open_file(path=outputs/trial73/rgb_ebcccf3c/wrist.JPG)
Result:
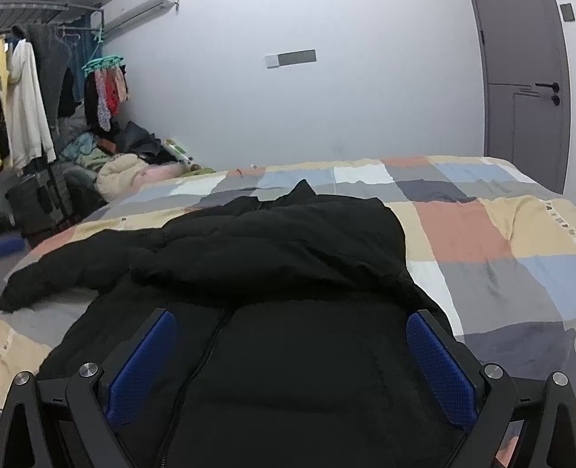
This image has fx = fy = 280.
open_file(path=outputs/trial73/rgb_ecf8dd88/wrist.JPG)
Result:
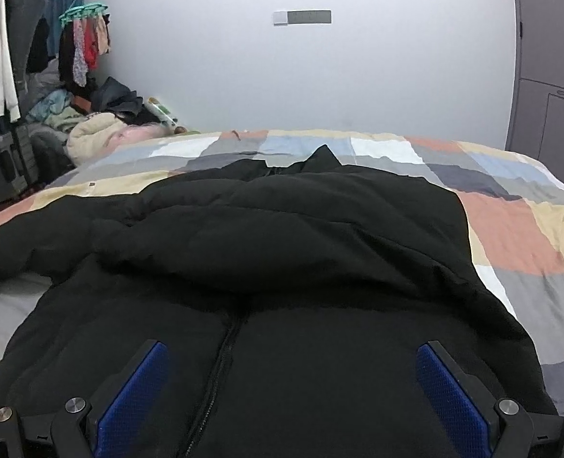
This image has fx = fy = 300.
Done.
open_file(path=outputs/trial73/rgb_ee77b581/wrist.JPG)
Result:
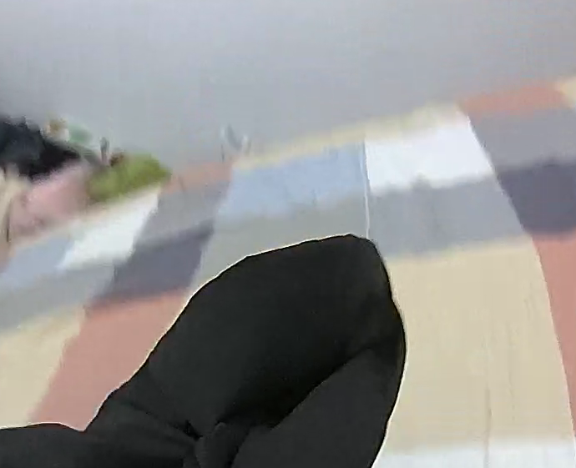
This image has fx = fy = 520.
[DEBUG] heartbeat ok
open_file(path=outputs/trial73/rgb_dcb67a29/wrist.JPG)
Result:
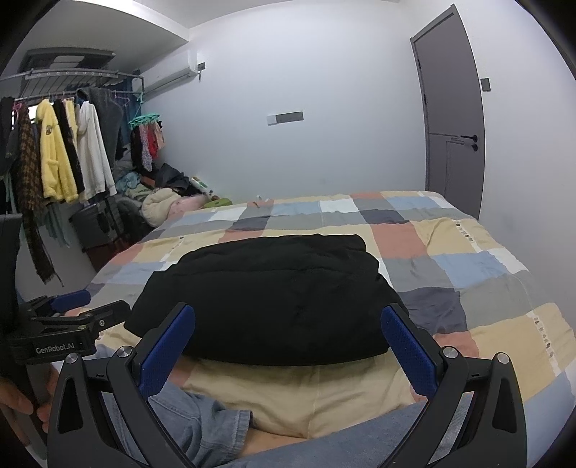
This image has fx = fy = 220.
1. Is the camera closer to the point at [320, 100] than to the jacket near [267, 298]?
nope
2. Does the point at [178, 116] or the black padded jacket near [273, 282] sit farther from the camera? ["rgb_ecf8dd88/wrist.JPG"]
the point at [178, 116]
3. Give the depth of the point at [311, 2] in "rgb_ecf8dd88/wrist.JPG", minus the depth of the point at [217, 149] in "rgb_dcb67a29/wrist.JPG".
-0.66 meters
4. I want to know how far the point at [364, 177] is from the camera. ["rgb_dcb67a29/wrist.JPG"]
2.03 meters
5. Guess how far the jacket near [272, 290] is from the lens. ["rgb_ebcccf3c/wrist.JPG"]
0.35 meters
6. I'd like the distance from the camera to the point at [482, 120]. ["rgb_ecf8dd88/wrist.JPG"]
1.54 meters
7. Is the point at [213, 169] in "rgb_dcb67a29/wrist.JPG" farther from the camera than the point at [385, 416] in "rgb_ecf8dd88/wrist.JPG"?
yep
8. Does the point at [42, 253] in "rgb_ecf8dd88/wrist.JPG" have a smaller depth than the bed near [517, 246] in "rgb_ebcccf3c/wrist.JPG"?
yep
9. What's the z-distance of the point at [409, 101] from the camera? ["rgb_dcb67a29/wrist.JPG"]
1.59 meters
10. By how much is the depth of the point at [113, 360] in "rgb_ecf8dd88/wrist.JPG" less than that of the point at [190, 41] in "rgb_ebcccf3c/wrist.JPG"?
1.39 meters
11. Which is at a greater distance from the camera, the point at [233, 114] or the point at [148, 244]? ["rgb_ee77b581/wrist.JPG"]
the point at [233, 114]
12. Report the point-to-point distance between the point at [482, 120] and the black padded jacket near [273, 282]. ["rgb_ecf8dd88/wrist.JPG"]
2.00 meters
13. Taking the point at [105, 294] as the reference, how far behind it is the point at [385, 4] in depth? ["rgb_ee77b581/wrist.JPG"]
0.83 meters
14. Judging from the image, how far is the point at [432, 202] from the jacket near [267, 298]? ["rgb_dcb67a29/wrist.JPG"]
1.03 meters
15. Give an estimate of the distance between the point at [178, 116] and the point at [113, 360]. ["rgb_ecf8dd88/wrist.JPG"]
1.96 meters
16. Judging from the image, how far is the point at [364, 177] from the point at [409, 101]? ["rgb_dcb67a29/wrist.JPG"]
0.96 meters
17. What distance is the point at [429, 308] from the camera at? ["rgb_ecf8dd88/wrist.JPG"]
0.24 meters
